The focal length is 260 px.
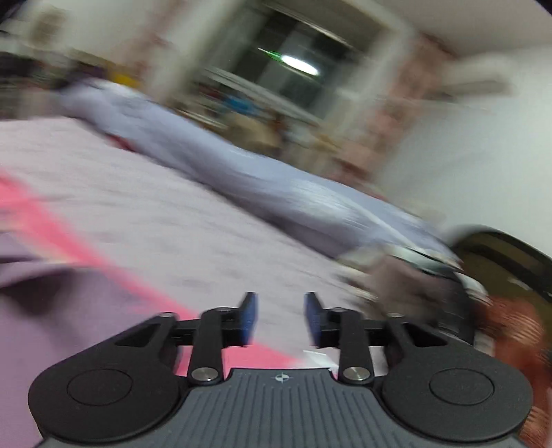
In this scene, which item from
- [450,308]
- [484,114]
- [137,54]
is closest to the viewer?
[450,308]

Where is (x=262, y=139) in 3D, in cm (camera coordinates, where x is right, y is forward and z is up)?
(-11.6, 150.7, 62.0)

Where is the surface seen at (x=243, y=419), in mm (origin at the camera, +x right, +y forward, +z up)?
(-7, 40, -35)

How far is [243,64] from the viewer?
246.1 centimetres

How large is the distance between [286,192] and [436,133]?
1881 mm

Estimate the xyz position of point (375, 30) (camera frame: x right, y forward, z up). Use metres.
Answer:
(0.976, 1.884, 2.171)

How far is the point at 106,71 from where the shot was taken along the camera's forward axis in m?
1.238

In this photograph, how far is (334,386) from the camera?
0.168 ft

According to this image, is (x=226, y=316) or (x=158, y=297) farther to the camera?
(x=158, y=297)

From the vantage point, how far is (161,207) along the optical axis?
509 millimetres

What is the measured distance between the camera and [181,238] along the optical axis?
0.462m

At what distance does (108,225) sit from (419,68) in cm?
255.7

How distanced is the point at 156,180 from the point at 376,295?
0.650m

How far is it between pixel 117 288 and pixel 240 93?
282.8 centimetres

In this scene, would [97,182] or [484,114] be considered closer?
[97,182]

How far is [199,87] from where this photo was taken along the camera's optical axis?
2331 mm

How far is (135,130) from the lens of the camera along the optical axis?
0.685 meters

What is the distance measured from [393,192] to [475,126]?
0.982 meters

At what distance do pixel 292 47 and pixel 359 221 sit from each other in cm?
270.0

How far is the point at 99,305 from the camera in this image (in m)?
0.215

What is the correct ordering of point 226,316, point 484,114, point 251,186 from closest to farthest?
point 226,316
point 251,186
point 484,114

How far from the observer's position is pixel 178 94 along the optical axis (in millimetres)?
2051
